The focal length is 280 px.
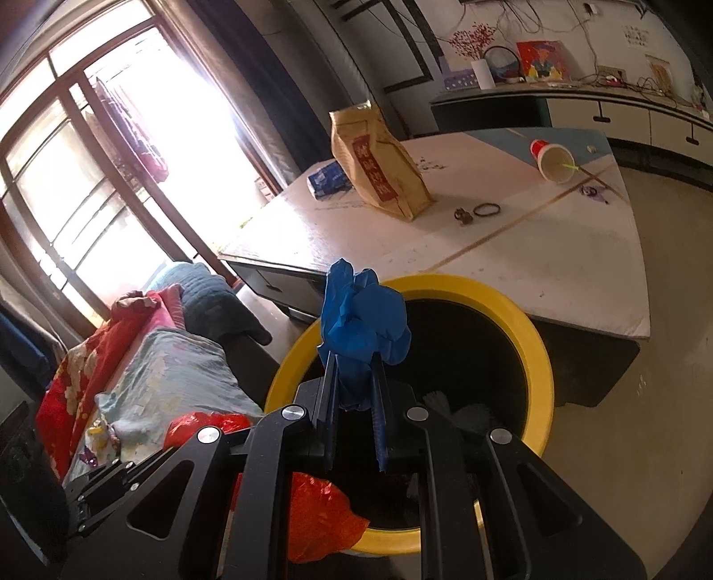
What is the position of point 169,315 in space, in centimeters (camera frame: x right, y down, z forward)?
(-48.7, 5.9, 59.8)

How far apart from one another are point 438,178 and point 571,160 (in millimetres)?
330

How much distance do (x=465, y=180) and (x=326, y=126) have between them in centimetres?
162.5

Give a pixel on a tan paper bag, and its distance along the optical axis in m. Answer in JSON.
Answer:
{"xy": [383, 165], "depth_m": 0.470}

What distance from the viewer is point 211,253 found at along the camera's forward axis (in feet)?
5.564

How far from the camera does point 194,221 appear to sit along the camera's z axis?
2.124 m

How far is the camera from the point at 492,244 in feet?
1.266

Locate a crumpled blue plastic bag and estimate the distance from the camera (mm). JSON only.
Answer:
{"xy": [363, 321], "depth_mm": 106}

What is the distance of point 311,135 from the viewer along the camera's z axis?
1.675 metres

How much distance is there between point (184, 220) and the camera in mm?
1515

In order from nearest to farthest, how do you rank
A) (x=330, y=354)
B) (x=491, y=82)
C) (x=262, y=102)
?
(x=330, y=354) → (x=491, y=82) → (x=262, y=102)

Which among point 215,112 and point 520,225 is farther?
point 215,112

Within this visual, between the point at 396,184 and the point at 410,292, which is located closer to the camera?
the point at 410,292

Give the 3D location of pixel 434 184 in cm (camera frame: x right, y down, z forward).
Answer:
(18.8, -25.7, 59.2)

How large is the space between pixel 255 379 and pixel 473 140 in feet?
3.319

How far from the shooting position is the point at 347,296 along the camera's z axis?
0.356 ft

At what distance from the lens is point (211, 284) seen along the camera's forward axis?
2.731 feet

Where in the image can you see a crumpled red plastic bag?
[321,513]

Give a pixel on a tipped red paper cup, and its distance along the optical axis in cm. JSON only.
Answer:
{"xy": [553, 159], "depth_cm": 36.9}

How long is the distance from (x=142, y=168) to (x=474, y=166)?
1833 millimetres

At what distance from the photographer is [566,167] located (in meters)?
0.363

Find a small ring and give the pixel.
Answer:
[486,209]

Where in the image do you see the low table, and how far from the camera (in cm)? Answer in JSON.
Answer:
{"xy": [557, 259], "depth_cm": 30.6}
